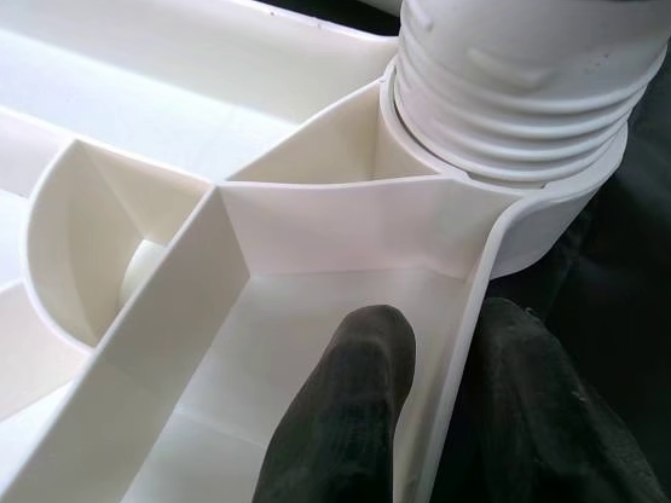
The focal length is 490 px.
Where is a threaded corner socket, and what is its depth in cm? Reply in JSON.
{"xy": [531, 107], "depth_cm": 8.4}
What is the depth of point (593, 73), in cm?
7.9
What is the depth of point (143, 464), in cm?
11.5
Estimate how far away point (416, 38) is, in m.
0.088
